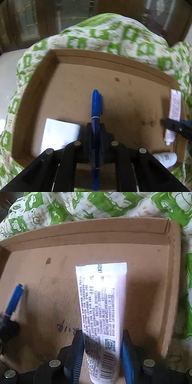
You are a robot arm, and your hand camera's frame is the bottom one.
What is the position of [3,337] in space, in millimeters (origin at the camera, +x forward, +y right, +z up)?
(155, -117, -61)

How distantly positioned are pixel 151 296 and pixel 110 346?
61mm

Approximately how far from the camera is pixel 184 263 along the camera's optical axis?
0.375 feet

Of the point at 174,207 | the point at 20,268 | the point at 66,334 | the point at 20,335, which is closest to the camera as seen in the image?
the point at 174,207

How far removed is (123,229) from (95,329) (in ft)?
0.336

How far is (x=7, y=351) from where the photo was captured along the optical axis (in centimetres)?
18.5

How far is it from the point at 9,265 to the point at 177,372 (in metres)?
0.299

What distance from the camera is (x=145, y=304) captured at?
0.432 feet

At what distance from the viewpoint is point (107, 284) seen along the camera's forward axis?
0.097m

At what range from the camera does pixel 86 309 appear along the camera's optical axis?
0.106 meters

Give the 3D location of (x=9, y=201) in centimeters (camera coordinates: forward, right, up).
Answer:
(145.2, -111.9, 112.1)

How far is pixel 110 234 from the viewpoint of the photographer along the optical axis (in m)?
0.157

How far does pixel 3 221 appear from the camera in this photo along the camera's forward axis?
24.9 cm

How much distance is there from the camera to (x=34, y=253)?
0.747 ft

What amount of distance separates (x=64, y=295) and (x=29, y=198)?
0.198 m

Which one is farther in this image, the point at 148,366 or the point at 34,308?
the point at 34,308

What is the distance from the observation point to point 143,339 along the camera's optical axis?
12.2cm

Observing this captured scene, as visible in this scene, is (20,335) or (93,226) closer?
(93,226)

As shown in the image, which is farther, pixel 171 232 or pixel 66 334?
pixel 66 334

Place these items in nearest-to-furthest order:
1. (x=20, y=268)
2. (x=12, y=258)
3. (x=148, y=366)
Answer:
(x=148, y=366) < (x=20, y=268) < (x=12, y=258)

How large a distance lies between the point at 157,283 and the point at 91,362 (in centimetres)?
9.2

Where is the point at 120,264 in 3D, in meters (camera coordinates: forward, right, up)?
(0.092, 0.015, 0.015)

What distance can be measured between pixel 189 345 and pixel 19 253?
0.288 m
